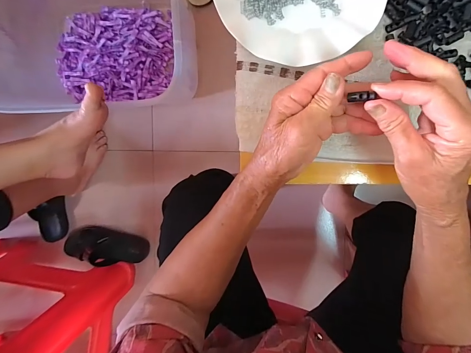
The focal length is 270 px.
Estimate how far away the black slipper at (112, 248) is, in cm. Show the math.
Edges: (66, 237), (145, 258)
Real span parallel to the image plane ~ 25.0 cm
Span in the image = sqrt((145 - 66)**2 + (258 - 237)**2) = 82 px
Depth = focal length * real span / span in the image = 270 * 25.0 / 82 = 82.3 cm
